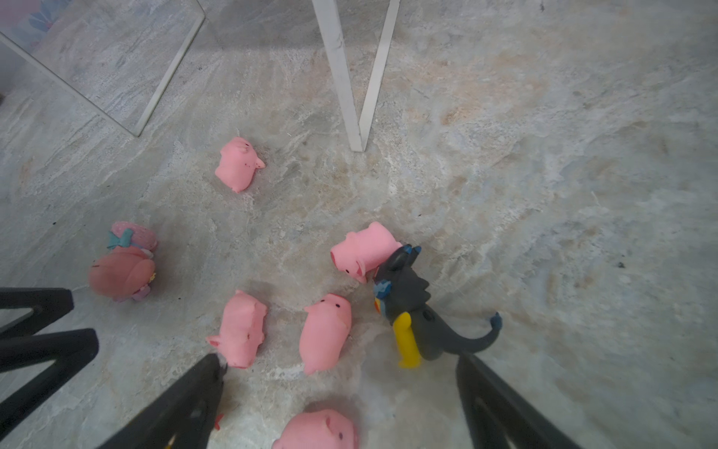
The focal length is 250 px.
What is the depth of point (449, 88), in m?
0.237
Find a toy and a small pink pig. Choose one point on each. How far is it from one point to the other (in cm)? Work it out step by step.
Toy: at (327, 324), depth ≈ 16.3 cm
Small pink pig: at (240, 337), depth ≈ 17.1 cm
Offset in the image plane ≈ 6.0 cm
Depth offset = 17.1 - 16.3 = 0.8 cm
Total distance = √(offset in the image plane² + depth offset²) = √(6.0² + 0.8²) = 6.1 cm
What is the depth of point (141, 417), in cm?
6.6
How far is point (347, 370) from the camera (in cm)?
17.6
